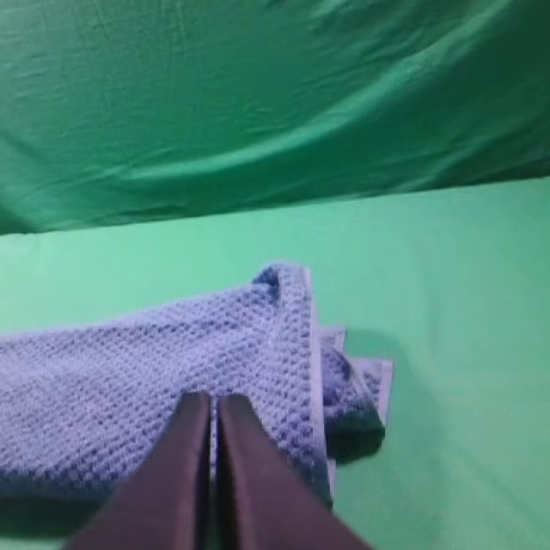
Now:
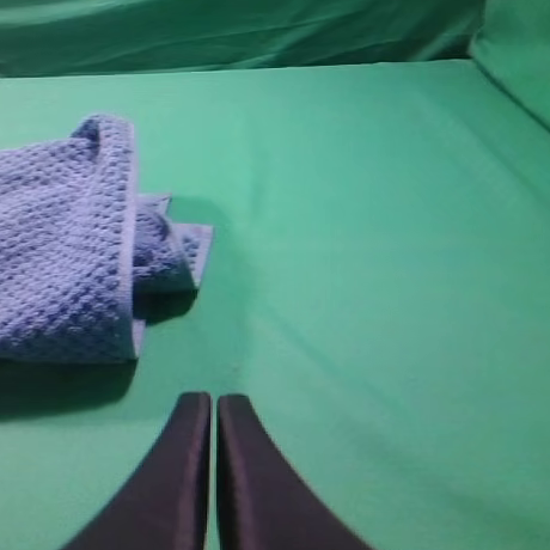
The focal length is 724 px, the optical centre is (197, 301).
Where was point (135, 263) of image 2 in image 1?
[323, 406]
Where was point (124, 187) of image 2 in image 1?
[308, 333]
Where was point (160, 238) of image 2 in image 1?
[343, 376]
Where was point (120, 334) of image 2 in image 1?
[316, 478]
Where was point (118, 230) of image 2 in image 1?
[307, 376]
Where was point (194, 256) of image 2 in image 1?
[377, 392]
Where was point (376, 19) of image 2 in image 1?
[539, 136]
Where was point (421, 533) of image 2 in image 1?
out of view
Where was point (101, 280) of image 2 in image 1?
[295, 426]
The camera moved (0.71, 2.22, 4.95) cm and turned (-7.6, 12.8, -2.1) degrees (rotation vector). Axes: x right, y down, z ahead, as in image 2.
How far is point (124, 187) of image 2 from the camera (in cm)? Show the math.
Same point in image 1: (308, 333)
Lens distortion: small
Corrected for the turn = (308, 333) rotated by (7.6, -12.8, 2.1) degrees = (146, 238)
Shift in y = 238 - 187 = 51 px
Pixels from centre = 238 - 301 = -63 px
Depth = (focal length × move down - pixels from centre × move ahead) / shift = (724 × 2.22 - (-63) × 4.95) / 51 = (1607.28 - (-311.85)) / 51 = 1919.13 / 51 = 37.6 cm
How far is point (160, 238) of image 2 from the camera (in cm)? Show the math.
Same point in image 1: (343, 376)
Lens distortion: small
Corrected for the turn = (343, 376) rotated by (7.6, -12.8, 2.1) degrees = (178, 281)
Shift in y = 281 - 238 = 43 px
Pixels from centre = 281 - 301 = -20 px
Depth = (focal length × move down - pixels from centre × move ahead) / shift = (724 × 2.22 - (-20) × 4.95) / 43 = (1607.28 - (-99)) / 43 = 1706.28 / 43 = 39.7 cm
